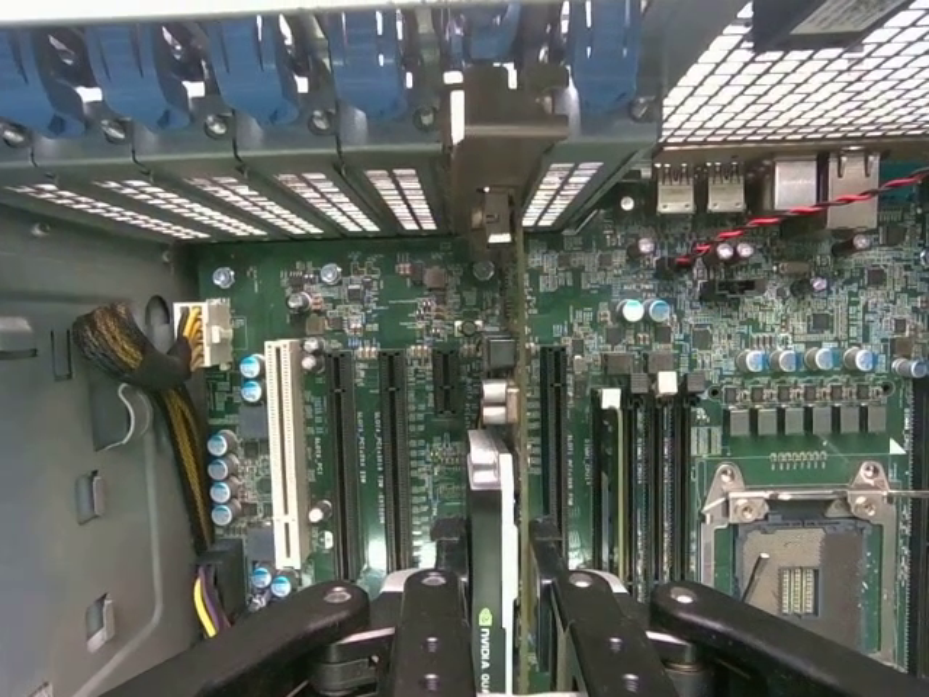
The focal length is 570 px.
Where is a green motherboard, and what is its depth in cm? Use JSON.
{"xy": [392, 312], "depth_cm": 21.9}
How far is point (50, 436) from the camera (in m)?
0.151
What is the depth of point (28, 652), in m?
0.142
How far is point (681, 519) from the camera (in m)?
0.220
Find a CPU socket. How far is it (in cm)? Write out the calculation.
Pixel: (791, 569)
Opposite edges: (700, 558), (897, 562)
Apparent size = √((897 - 700)² + (562 - 558)²) = 197 px
Actual size ≈ 7.7 cm
Depth = focal length · actual size / apparent size = 570 · 7.7 / 197 = 22.3 cm
